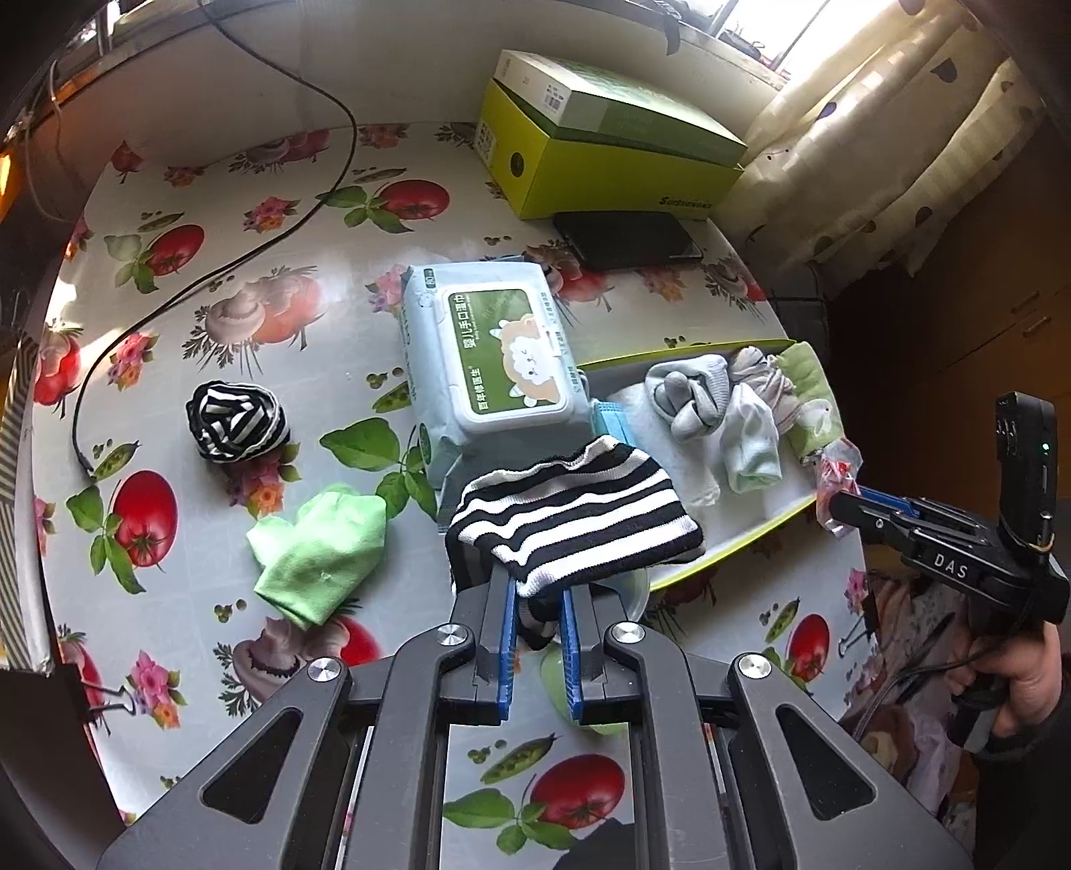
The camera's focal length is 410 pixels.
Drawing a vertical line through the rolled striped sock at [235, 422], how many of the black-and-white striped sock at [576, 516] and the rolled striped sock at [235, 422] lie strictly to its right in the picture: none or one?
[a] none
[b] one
b
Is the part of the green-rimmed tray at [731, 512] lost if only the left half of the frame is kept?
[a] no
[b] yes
b
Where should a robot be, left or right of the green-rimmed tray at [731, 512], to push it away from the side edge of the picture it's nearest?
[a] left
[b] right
b
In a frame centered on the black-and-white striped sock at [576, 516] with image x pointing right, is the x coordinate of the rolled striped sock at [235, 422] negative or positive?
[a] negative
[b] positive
a
